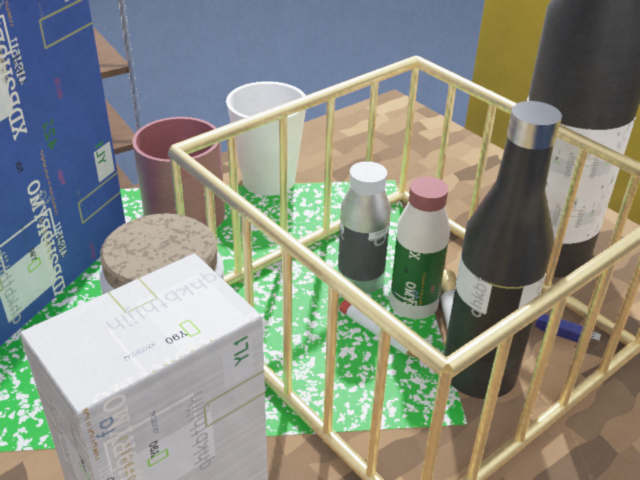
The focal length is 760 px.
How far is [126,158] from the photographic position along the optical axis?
2.150 metres

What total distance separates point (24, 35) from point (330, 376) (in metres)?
0.325

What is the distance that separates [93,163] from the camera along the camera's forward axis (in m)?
0.660

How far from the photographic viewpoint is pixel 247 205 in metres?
0.507

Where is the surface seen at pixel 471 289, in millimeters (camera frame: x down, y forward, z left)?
(35, 533, -106)

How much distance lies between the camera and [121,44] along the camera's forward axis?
9.006ft

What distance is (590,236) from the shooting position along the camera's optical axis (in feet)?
2.237

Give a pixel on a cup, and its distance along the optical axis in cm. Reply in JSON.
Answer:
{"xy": [265, 138], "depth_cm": 74.1}

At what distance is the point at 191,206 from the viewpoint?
0.713 m

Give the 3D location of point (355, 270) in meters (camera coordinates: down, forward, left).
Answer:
(0.026, 0.662, -0.031)

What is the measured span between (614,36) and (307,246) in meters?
0.320

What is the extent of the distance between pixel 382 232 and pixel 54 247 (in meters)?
0.277

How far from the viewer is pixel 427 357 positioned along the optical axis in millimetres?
406

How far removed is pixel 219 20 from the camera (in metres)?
2.936

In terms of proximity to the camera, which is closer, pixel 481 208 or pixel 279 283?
pixel 481 208

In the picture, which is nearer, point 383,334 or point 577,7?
point 383,334

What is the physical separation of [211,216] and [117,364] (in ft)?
0.678

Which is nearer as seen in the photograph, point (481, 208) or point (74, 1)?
point (481, 208)
